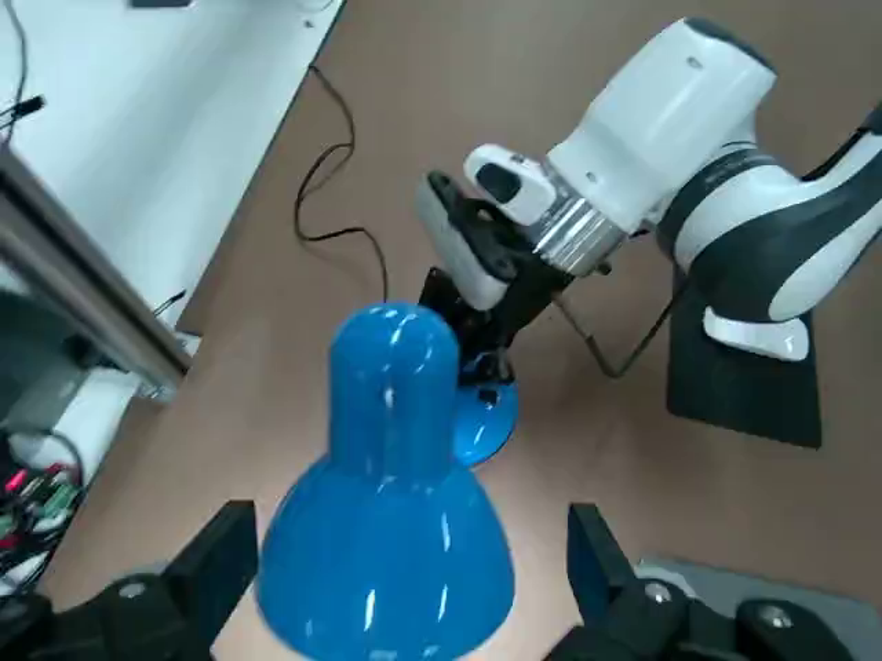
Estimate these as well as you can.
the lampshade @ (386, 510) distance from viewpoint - 14 centimeters
